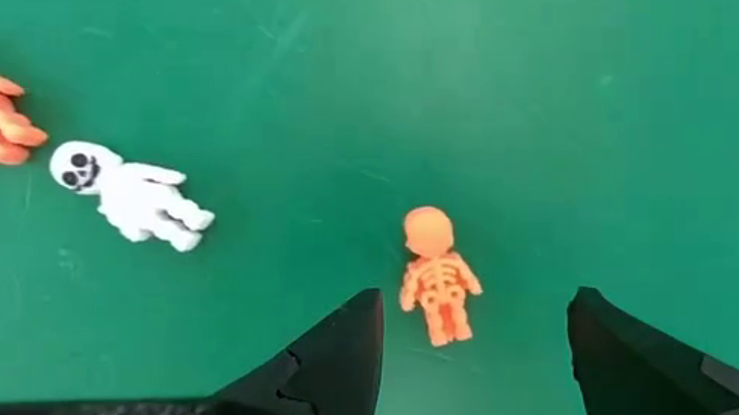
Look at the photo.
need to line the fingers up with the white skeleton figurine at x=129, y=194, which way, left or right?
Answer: left
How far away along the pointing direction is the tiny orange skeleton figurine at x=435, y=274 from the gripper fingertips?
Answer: 3.0 cm
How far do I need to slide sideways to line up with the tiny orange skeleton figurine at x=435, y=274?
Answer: 1.1 cm to the left
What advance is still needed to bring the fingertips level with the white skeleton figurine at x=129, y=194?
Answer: 3.1 cm
